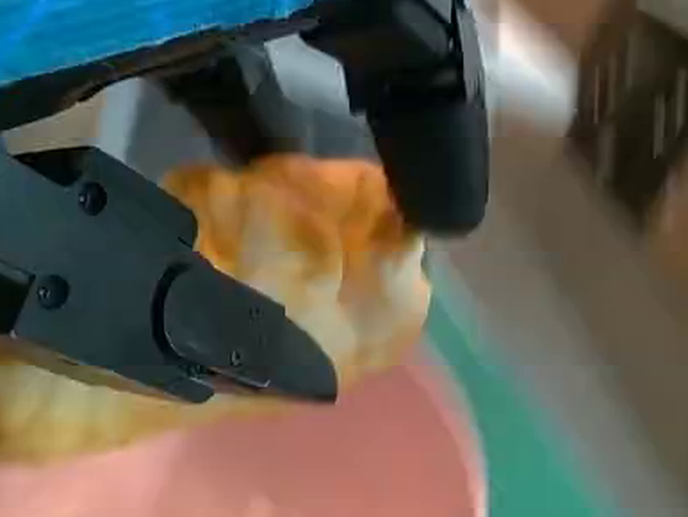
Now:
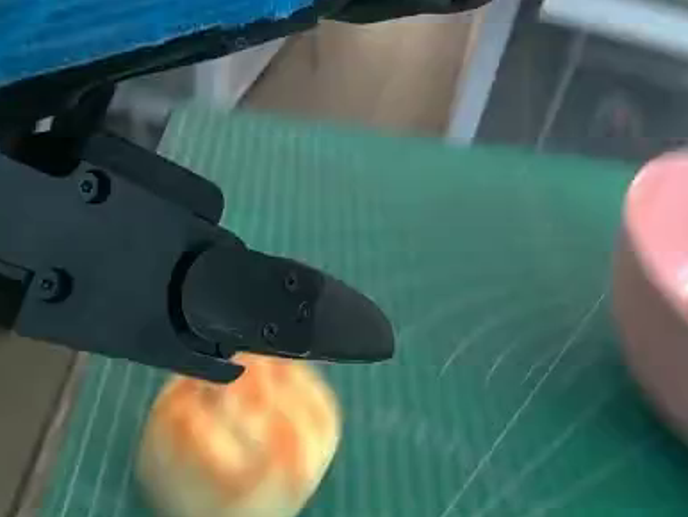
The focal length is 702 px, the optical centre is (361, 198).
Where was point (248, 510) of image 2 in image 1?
out of view
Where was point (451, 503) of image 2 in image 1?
out of view
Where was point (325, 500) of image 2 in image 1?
out of view
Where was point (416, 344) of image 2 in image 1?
out of view
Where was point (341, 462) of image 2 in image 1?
out of view
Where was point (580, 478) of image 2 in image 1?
out of view
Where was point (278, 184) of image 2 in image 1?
out of view
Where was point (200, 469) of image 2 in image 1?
out of view
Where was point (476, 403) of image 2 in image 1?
out of view
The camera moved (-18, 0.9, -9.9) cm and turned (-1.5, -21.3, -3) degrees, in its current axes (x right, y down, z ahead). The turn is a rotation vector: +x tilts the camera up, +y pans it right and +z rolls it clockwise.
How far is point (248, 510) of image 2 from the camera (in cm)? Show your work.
Match in image 1: out of view, so can't triangulate
Depth: about 23.7 cm
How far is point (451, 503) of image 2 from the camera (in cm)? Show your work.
Match in image 1: out of view, so can't triangulate
Depth: about 29.2 cm
